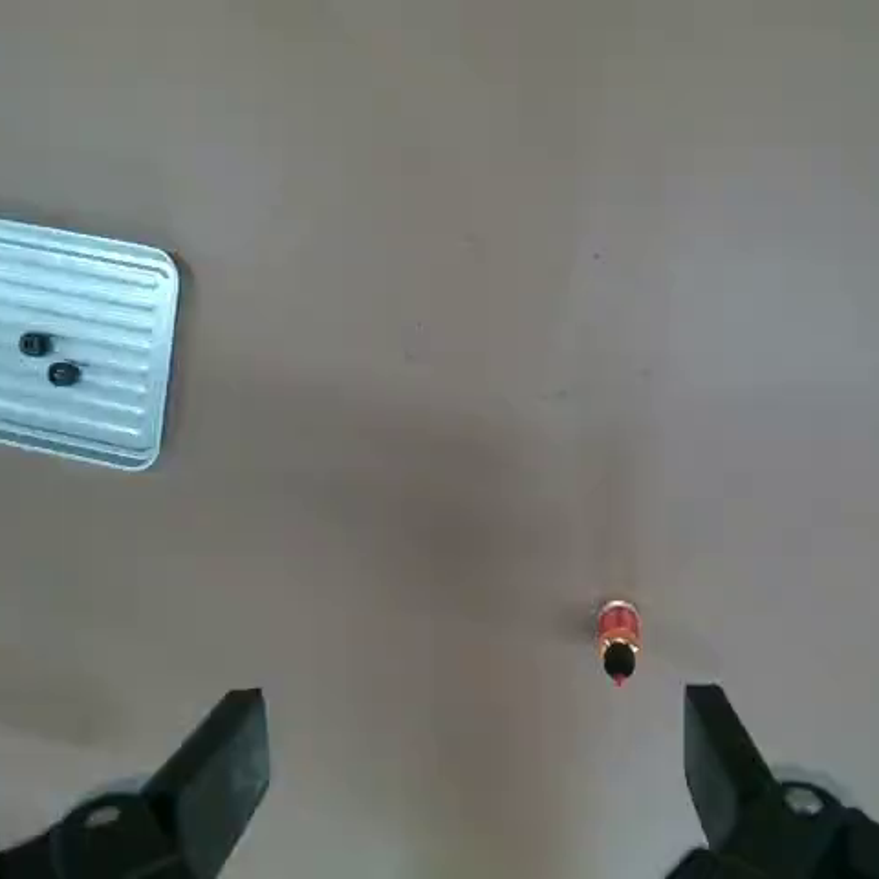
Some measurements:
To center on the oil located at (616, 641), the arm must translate right.
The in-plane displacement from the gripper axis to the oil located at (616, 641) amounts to 7.9 cm to the right and 13.9 cm down.
